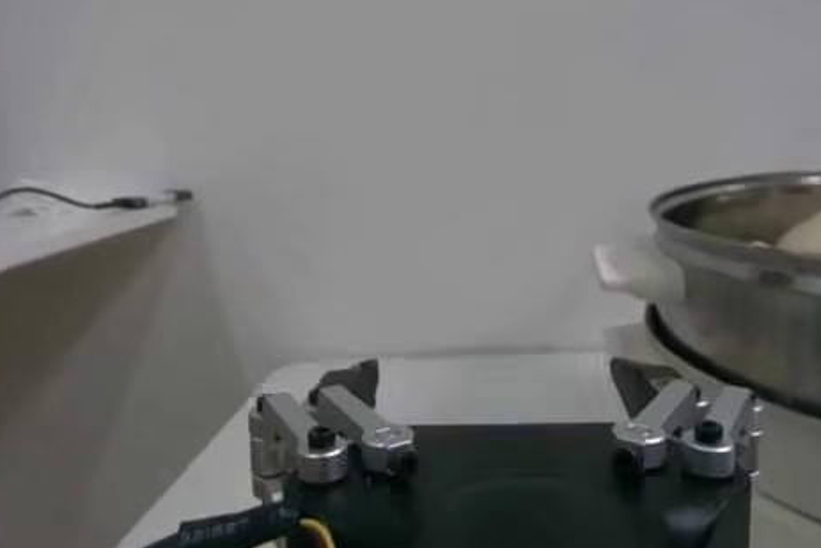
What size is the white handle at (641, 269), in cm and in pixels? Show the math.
Real size ≈ 4.5 cm
Edges: (596, 269), (680, 269)
Size in pixels = 680 - 596 = 84 px
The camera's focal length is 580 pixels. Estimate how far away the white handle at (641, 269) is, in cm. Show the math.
Distance from the camera = focal length * real size / size in pixels = 580 * 4.5 / 84 = 31.1 cm
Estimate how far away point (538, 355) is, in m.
0.680
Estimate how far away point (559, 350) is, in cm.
69.2
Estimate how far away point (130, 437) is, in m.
0.760
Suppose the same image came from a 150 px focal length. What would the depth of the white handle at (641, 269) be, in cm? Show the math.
Distance from the camera = focal length * real size / size in pixels = 150 * 4.5 / 84 = 8.0 cm
